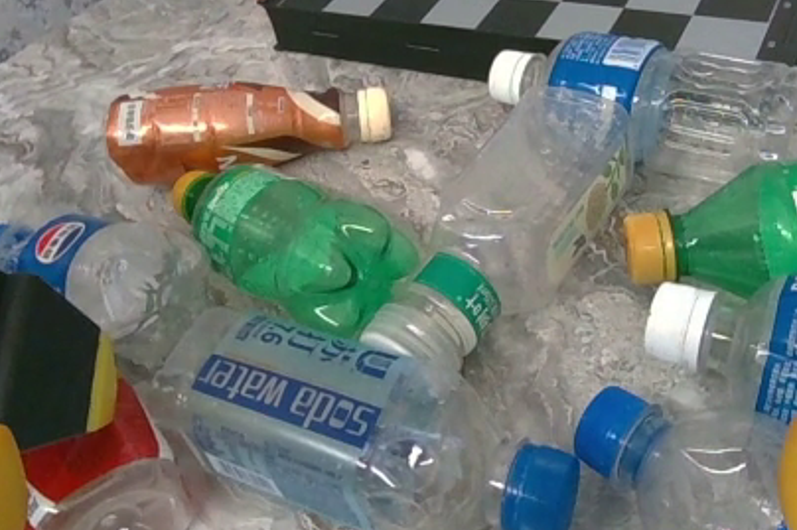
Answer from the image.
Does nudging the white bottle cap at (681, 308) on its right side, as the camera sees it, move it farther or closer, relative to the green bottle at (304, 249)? closer
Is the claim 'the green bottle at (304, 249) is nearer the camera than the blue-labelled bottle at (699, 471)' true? no
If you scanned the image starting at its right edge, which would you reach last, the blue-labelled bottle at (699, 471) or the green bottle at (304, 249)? the green bottle
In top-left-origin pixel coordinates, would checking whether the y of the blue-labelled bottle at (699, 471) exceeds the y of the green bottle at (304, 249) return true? yes
